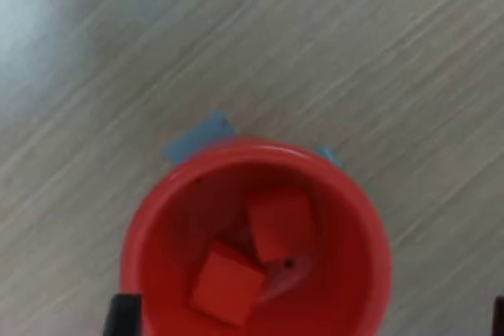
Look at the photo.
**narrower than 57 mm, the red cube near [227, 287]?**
Yes.

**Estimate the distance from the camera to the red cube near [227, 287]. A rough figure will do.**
259 mm.

